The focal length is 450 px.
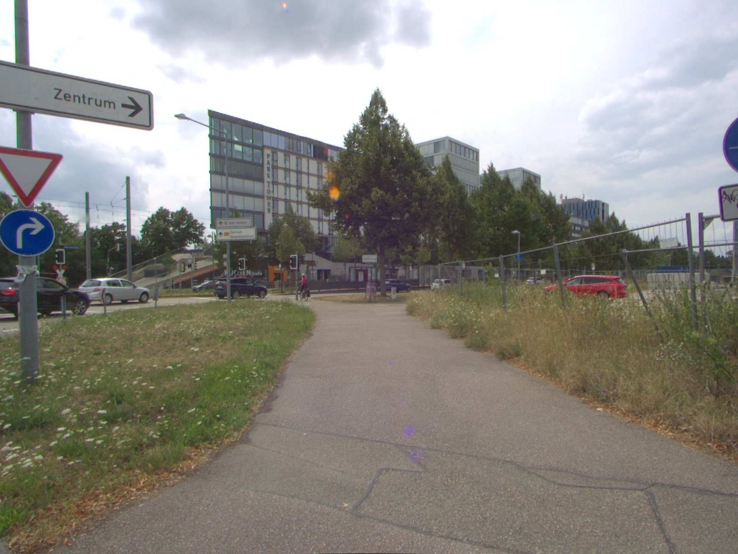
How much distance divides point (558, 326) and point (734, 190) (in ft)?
10.9

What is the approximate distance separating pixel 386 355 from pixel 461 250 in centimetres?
3455

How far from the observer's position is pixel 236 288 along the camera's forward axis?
1327 inches

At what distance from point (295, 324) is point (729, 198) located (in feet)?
34.6

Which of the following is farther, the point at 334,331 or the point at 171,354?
the point at 334,331

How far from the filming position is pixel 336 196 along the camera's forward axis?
30.3m

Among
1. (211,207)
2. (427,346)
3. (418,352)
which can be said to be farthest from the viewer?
(211,207)

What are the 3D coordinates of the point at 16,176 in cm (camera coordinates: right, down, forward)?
(-457, -125, 586)

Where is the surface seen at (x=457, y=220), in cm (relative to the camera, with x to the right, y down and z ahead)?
(777, -470, 3973)

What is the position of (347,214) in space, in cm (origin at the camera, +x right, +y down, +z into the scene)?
(-148, -411, 3097)

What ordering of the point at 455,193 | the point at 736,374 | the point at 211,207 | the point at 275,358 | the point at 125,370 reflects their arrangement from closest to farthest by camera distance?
the point at 736,374, the point at 125,370, the point at 275,358, the point at 455,193, the point at 211,207

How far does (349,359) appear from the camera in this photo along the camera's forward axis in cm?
829

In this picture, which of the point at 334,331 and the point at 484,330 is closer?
the point at 484,330

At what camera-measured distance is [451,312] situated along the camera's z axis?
460 inches

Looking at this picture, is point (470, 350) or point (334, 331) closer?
point (470, 350)

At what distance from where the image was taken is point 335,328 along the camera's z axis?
13451mm

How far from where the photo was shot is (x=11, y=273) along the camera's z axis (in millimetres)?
76135

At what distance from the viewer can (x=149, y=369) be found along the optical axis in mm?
6790

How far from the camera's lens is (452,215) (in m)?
40.7

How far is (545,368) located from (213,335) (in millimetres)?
7290

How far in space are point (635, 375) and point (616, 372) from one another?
23 centimetres

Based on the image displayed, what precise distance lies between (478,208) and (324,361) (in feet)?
118

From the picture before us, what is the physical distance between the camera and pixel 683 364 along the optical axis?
500 cm
